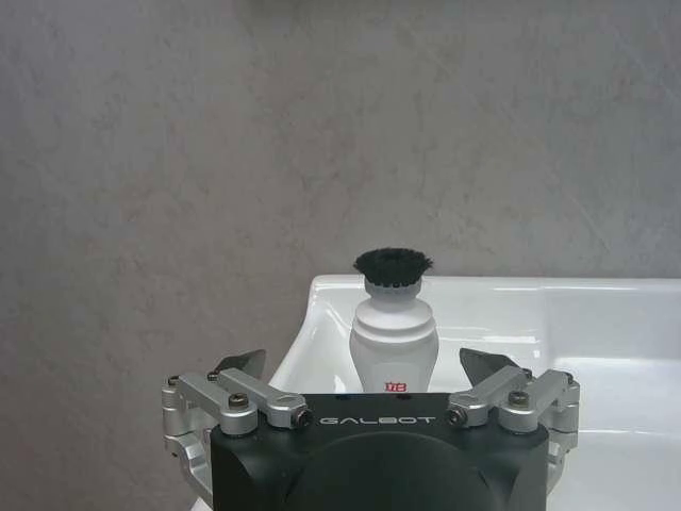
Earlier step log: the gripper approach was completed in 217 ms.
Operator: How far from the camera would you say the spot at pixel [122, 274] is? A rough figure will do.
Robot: 43 cm
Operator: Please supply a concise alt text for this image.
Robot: Robot gripper facing a brush-topped bottle
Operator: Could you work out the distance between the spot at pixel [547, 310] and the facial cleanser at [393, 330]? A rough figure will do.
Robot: 22 cm
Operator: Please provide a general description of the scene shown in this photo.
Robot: A dark robotic gripper with silver jointed fingers extends from the bottom of the view toward a white bottle topped with a black-bristled brush. Behind the bottle is a glossy white basin, set against a plain grey wall.
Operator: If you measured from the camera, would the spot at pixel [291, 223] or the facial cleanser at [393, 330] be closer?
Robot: the facial cleanser at [393, 330]
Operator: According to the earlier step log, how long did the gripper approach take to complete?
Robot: The gripper approach took 217 ms to complete.
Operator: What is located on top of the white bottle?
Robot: A brush with black bristles is on top of the white bottle.
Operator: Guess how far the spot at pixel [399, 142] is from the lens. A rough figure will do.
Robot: 35 cm
